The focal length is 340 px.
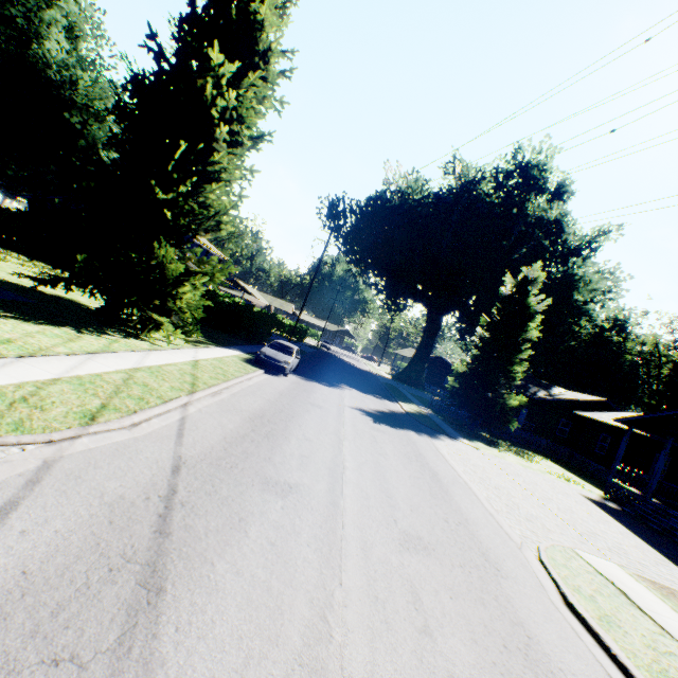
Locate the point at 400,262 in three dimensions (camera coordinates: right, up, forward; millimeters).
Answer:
(9123, 11307, 49906)

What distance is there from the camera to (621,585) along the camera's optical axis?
7.70m

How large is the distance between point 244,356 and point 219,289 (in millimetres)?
50538

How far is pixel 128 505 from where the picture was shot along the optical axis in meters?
4.38

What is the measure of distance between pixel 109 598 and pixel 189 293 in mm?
13268

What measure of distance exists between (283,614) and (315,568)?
0.95 metres

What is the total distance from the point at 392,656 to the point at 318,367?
85.9 ft

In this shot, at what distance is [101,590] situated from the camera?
3.17 metres

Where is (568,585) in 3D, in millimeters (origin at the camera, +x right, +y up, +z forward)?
(4532, -4867, 6699)

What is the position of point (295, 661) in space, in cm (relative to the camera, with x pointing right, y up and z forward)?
(-42, -305, 321)

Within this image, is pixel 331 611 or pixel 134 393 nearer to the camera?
pixel 331 611

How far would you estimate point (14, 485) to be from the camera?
157 inches

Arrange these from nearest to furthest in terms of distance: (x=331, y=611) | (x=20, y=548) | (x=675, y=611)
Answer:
(x=20, y=548), (x=331, y=611), (x=675, y=611)

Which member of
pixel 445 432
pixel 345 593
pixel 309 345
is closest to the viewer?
pixel 345 593

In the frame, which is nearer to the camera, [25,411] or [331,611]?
[331,611]

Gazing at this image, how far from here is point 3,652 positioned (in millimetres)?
2455

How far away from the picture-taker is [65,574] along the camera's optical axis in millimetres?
3182

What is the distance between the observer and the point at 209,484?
18.2 ft

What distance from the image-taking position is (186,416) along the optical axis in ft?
26.3

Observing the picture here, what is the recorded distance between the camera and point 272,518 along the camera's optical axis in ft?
17.4

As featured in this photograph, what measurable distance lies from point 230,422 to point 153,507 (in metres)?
4.24

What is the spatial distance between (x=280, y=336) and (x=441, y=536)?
4695cm

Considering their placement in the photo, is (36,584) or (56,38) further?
(56,38)
